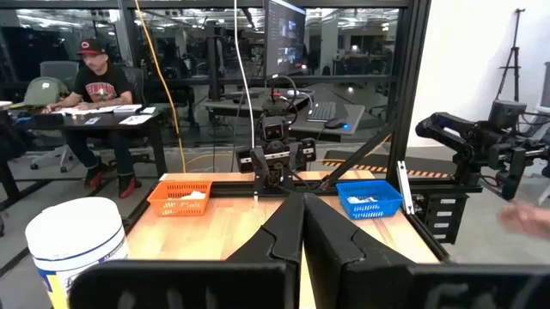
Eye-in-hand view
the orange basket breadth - 16.6 cm
